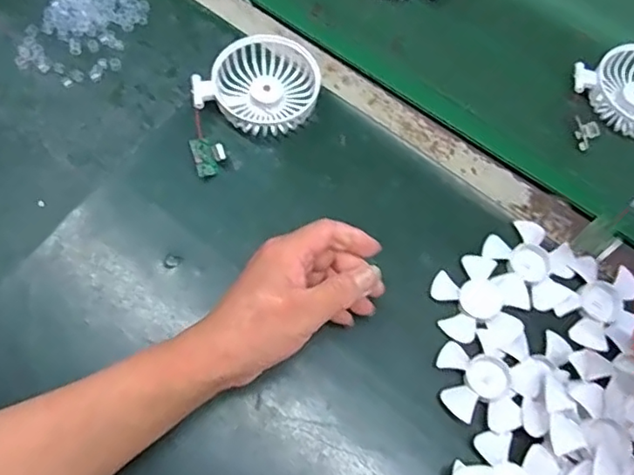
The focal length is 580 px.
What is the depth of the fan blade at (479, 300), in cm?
45.3
